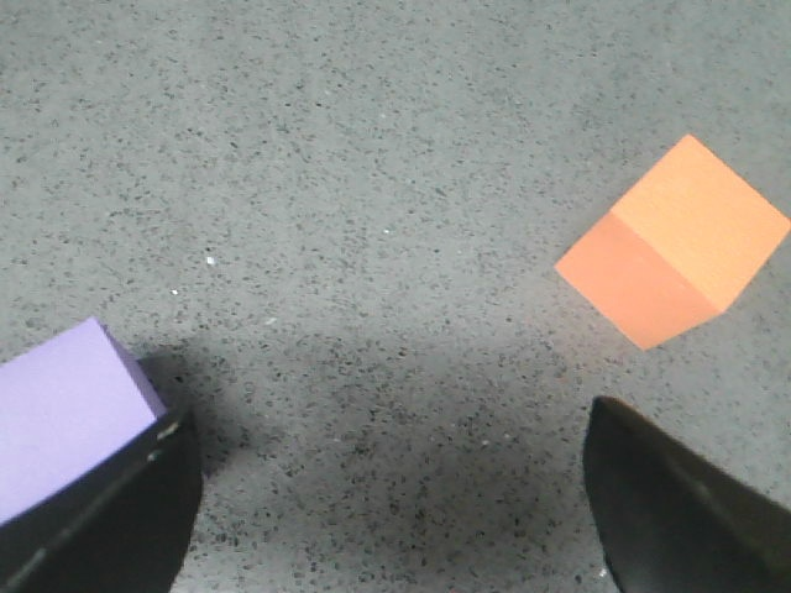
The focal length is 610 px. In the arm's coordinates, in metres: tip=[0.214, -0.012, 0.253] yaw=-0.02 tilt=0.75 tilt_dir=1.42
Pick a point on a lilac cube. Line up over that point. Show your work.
Lilac cube: pixel (68, 409)
Where the gripper would land: (364, 493)
Offset right in the picture ≈ -0.096 m
Offset up in the picture ≈ 0.023 m
Picture right, in the arm's axes = (cos(yaw), sin(yaw)) = (cos(-0.02), sin(-0.02)) = (1.000, -0.020)
Picture up, in the arm's axes = (-sin(yaw), cos(yaw)) = (0.020, 1.000)
Move = offset right × picture right + offset up × picture up = -0.096 × (1.000, -0.020) + 0.023 × (0.020, 1.000) = (-0.096, 0.025) m
New position = tip + move = (0.214, -0.012) + (-0.096, 0.025) = (0.118, 0.013) m
Distance to move = √((-0.096)² + 0.025²) = 0.099 m
Lined up before moving (within 0.02 m)? 0.099 ≥ 0.02, so no
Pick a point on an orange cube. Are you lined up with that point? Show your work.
Orange cube: pixel (674, 241)
Where the gripper would land: (364, 493)
Offset right in the picture ≈ 0.123 m
Offset up in the picture ≈ 0.093 m
Picture right, in the arm's axes = (cos(yaw), sin(yaw)) = (cos(-0.02), sin(-0.02)) = (1.000, -0.020)
Picture up, in the arm's axes = (-sin(yaw), cos(yaw)) = (0.020, 1.000)
Move = offset right × picture right + offset up × picture up = 0.123 × (1.000, -0.020) + 0.093 × (0.020, 1.000) = (0.125, 0.091) m
New position = tip + move = (0.214, -0.012) + (0.125, 0.091) = (0.339, 0.079) m
Distance to move = √(0.125² + 0.091²) = 0.155 m
Lined up (within 0.02 m)? 0.155 ≥ 0.02, so no
